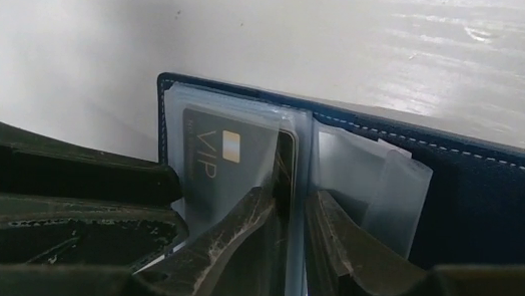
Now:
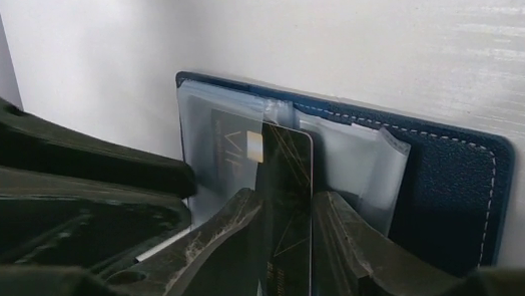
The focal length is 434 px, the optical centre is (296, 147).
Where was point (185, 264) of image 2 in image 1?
on the gripper
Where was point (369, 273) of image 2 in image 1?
on the gripper
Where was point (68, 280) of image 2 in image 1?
on the gripper
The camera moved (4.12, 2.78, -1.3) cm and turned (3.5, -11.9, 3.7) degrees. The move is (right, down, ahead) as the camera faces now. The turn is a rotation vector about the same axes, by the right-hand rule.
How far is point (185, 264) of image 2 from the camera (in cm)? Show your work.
Same point in image 1: it moves with the camera, so can't triangulate
Depth ≈ 8.1 cm
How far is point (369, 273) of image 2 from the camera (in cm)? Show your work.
Same point in image 1: it moves with the camera, so can't triangulate
Depth ≈ 7.6 cm
